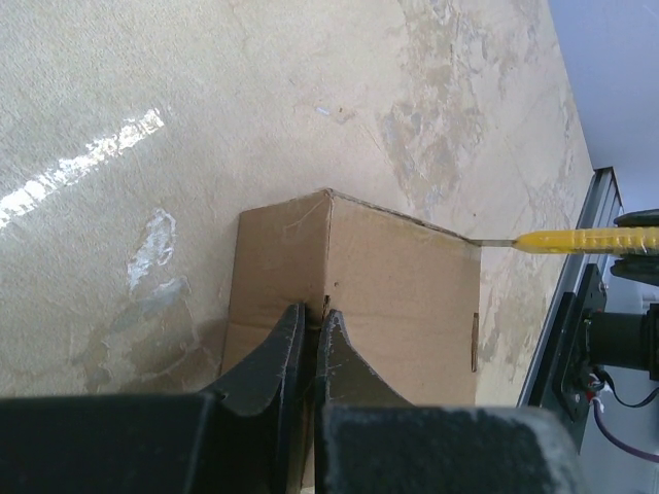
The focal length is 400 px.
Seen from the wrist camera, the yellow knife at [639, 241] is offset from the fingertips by 13.1 centimetres to the right.
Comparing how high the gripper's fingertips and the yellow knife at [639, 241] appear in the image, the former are lower.
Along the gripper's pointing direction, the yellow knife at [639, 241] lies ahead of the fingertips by 2.8 centimetres.
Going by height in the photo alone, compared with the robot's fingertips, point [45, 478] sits lower.
